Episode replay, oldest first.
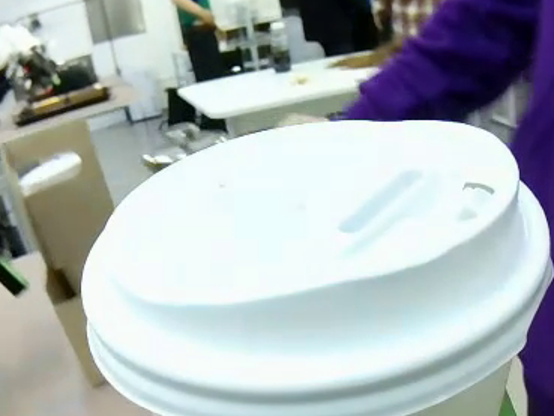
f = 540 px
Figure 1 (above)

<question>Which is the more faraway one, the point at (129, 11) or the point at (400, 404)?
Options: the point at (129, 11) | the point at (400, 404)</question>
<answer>the point at (129, 11)</answer>
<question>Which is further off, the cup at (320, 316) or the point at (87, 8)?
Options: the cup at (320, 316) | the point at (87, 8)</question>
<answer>the point at (87, 8)</answer>
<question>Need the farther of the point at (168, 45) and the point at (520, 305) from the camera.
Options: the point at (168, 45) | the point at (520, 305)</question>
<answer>the point at (168, 45)</answer>
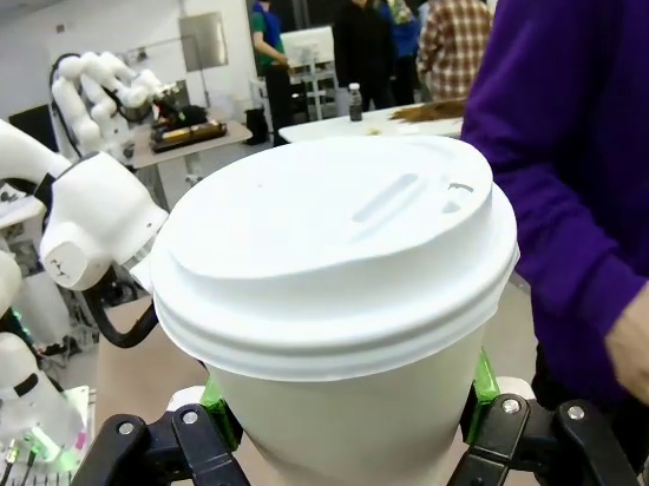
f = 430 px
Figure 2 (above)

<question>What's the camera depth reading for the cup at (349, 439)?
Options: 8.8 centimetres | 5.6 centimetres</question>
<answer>8.8 centimetres</answer>
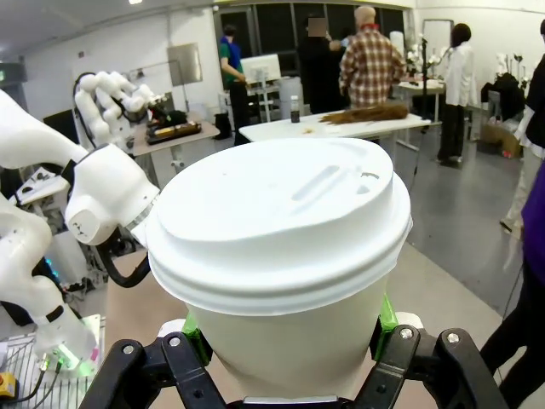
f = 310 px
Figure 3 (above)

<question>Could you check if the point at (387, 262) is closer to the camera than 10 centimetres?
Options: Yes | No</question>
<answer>Yes</answer>
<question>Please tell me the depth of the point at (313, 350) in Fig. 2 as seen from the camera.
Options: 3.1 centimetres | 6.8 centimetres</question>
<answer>6.8 centimetres</answer>
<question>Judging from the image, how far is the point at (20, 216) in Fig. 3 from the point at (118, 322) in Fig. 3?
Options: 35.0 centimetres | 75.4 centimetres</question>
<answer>35.0 centimetres</answer>
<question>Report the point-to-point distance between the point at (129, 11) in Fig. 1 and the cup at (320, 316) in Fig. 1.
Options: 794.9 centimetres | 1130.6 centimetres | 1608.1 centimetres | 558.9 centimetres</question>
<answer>558.9 centimetres</answer>
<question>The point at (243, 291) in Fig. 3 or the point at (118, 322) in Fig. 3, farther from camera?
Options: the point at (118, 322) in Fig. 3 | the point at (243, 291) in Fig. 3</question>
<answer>the point at (118, 322) in Fig. 3</answer>
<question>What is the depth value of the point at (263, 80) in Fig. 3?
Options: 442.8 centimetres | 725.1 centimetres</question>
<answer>442.8 centimetres</answer>
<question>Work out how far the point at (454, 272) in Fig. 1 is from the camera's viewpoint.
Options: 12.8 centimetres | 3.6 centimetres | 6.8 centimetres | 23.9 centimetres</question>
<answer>6.8 centimetres</answer>
